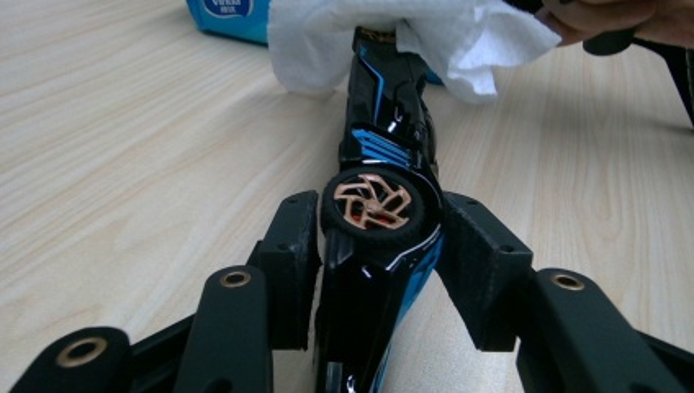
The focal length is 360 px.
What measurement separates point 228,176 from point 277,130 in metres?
0.04

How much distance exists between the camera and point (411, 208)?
8.1 centimetres

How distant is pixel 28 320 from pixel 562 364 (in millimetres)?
146

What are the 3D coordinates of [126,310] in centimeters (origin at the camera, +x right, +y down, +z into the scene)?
(-7.3, 3.8, 11.8)

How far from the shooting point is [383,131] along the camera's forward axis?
102 millimetres

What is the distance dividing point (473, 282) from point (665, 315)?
0.13 metres

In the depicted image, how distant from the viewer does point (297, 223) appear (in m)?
0.08

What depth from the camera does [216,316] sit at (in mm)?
58

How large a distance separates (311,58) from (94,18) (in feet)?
0.64

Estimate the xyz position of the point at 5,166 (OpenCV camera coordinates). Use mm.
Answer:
(-146, -13, 151)

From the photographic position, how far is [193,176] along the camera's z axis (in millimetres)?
162

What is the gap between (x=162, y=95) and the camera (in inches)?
7.85

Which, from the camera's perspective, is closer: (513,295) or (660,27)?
(513,295)

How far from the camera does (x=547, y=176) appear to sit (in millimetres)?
196

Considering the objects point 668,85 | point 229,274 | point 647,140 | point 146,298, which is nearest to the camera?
point 229,274

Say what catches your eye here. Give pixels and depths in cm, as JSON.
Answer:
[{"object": "black-and-blue toy car", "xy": [383, 164], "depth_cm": 9.3}]

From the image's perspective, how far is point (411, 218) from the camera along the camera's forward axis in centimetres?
7.9

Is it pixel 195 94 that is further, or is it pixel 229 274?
pixel 195 94
